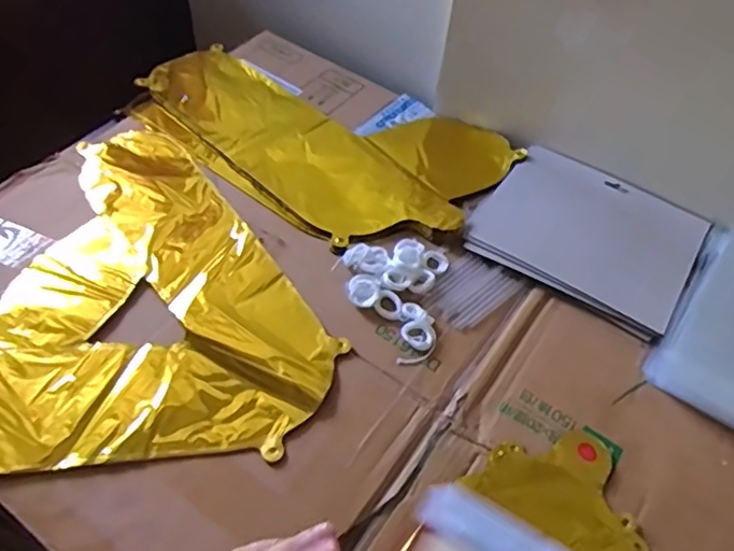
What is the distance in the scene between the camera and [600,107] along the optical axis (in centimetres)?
66.2

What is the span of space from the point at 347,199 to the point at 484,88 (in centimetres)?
21.1

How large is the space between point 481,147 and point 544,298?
8.11 inches

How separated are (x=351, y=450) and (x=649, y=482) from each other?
0.23 meters

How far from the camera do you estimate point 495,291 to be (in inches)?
23.63

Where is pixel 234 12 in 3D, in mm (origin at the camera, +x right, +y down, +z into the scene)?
(-243, -482, 1175)

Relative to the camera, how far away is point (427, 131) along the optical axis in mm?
754

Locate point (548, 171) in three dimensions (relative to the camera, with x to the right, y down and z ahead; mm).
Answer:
(194, -111, 686)

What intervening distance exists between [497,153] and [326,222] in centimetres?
22.0

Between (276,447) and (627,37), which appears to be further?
(627,37)

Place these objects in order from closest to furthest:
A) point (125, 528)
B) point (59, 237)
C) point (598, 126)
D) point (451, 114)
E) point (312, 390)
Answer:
point (125, 528)
point (312, 390)
point (59, 237)
point (598, 126)
point (451, 114)

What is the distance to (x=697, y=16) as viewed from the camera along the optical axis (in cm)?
59.3

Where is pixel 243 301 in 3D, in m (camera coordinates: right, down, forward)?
(-0.108, 0.023, 0.564)

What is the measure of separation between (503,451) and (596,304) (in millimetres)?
186

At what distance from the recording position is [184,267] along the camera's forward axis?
0.58m

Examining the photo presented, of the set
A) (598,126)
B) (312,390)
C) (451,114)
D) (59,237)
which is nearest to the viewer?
(312,390)

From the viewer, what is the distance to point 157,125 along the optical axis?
716 millimetres

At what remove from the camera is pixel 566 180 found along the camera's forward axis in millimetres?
683

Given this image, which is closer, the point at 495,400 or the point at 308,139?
the point at 495,400

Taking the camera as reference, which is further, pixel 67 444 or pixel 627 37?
pixel 627 37

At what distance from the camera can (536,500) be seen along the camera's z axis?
1.566 feet

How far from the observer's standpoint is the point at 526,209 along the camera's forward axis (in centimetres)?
66.8

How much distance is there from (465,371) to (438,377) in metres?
0.03
